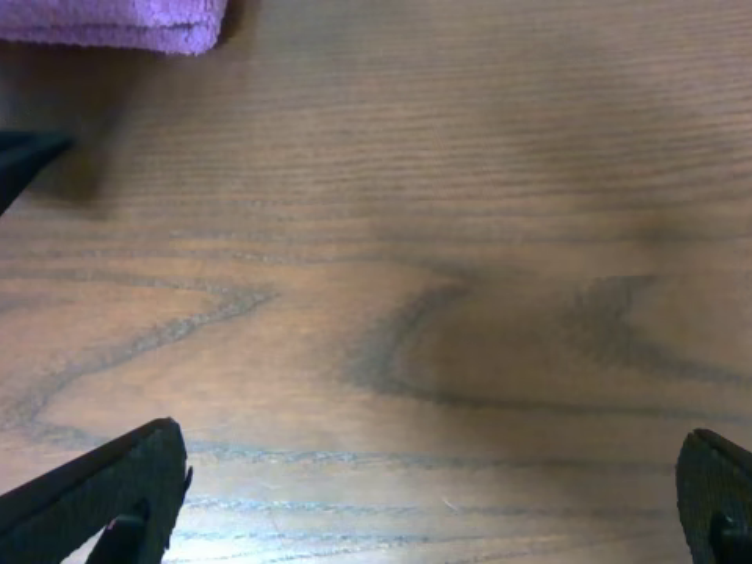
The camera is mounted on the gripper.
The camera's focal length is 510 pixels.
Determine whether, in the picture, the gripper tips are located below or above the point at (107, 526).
above
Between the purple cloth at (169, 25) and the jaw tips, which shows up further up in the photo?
the purple cloth at (169, 25)
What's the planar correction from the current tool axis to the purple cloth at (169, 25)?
left by 4.7 in and up by 3.2 in
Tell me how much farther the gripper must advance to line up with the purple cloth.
7.3 in
